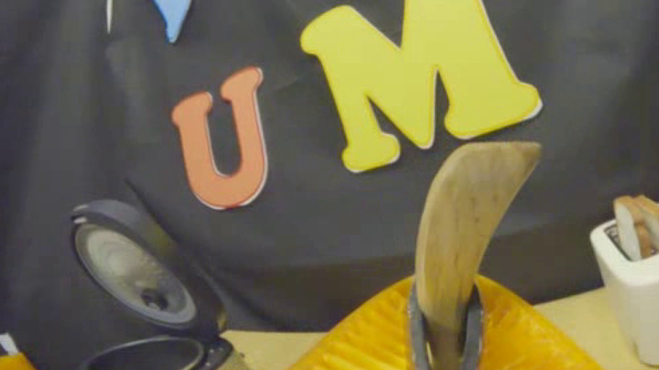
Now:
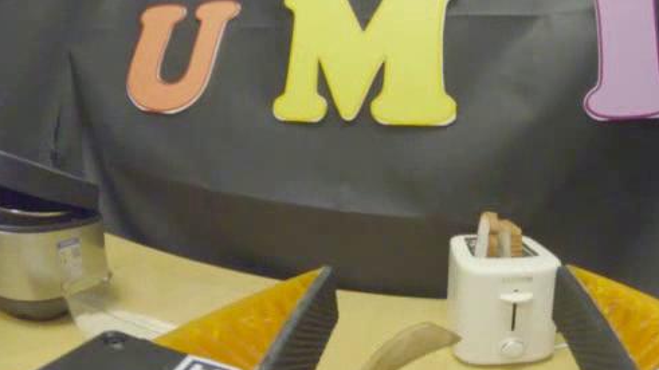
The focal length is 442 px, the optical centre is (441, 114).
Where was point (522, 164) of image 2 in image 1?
[636, 127]
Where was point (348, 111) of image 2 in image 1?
[423, 139]
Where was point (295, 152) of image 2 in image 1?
[387, 199]
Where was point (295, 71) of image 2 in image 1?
[349, 116]
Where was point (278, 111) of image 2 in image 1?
[351, 164]
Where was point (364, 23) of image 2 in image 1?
[396, 38]
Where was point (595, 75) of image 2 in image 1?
out of view
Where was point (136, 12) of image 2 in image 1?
[165, 116]
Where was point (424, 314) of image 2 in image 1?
[601, 318]
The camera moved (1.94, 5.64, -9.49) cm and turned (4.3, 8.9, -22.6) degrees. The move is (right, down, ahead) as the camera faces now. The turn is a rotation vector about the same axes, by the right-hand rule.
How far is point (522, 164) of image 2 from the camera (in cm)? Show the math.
Same point in image 1: (636, 127)
Lens distortion: too large to triangulate
Depth: about 64.0 cm
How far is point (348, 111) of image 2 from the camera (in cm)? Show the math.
Same point in image 1: (423, 139)
Lens distortion: small
With the camera's turn undone = (423, 139) rotated by (-4.3, -8.9, 22.6) degrees = (340, 150)
Disparity in y = 150 - 111 = 39 px
Pixels from centre = 150 - 114 = 36 px
Depth = (focal length * move down - pixels from centre * move ahead) / disparity = (442 * 5.64 - 36 * (-9.49)) / 39 = (2492.88 - (-341.64)) / 39 = 2834.52 / 39 = 72.7 cm
